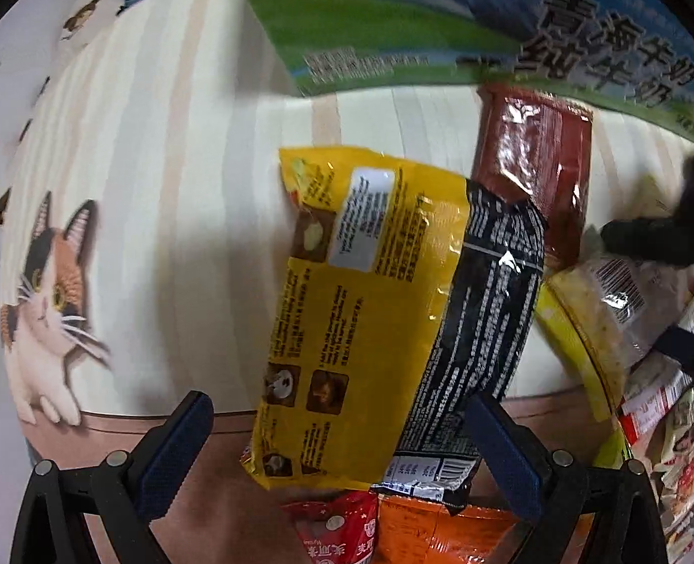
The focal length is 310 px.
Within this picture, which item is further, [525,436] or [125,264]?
[125,264]

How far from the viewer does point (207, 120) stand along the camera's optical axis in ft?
0.51

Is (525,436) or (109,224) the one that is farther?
(109,224)

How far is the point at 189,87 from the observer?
159 millimetres

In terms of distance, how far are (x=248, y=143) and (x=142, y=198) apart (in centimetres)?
7.7

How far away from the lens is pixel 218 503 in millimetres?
155

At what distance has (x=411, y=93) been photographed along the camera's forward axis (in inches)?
5.61

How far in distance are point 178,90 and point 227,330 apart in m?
0.17

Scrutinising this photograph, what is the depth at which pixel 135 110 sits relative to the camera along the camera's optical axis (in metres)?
0.16

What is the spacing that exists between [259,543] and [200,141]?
27.1 centimetres

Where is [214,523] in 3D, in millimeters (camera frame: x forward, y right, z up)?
(154, -94, -171)

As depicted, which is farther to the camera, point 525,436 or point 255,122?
point 255,122

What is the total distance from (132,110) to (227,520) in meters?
0.31

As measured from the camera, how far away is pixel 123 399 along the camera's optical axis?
158 millimetres

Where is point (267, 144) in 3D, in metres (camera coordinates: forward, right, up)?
(0.151, -0.042, 0.075)

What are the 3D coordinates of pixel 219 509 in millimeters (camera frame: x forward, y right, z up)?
(154, -87, -155)

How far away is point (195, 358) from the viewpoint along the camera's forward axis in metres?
0.15

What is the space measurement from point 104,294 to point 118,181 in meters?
0.08

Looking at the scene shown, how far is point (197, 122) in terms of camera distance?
0.517 feet

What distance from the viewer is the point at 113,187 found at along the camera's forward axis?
0.533 ft

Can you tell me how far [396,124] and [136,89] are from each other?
205 millimetres
